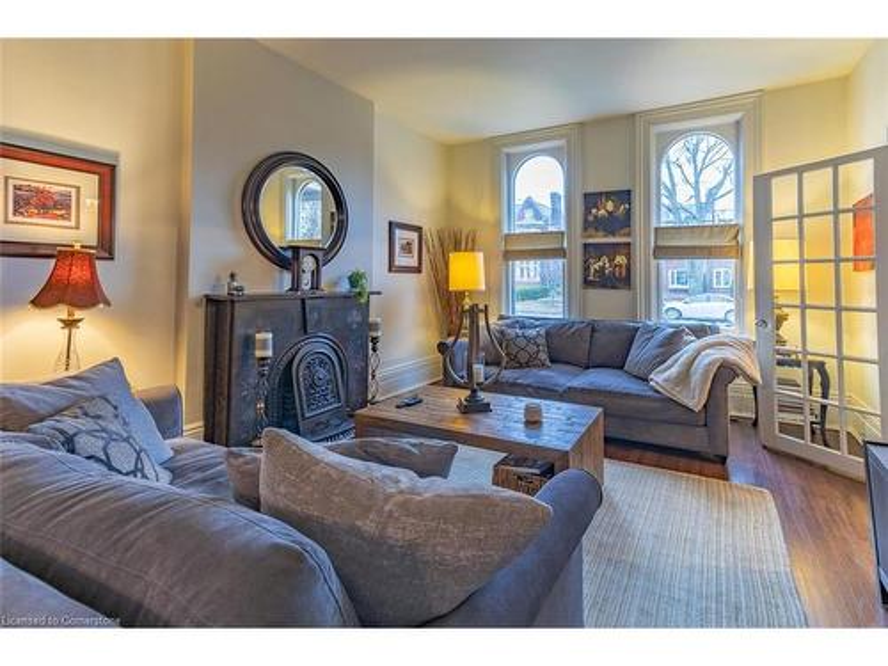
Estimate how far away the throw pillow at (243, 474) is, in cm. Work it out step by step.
Opposite edges: (248, 447), (247, 507)
Physical span ≈ 13.0 cm
Span in pixels = √((248 − 247)² + (507 − 447)²) = 60 px
Focal length ≈ 460 px
Distance = focal length × physical span ÷ span in pixels = 460 × 13.0 ÷ 60 = 99.7 cm
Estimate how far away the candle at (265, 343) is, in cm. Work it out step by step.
Opposite edges: (264, 331), (263, 359)
Physical span ≈ 17.1 cm
Span in pixels = √((264 − 263)² + (359 − 331)²) = 28 px
Distance = focal length × physical span ÷ span in pixels = 460 × 17.1 ÷ 28 = 280.9 cm
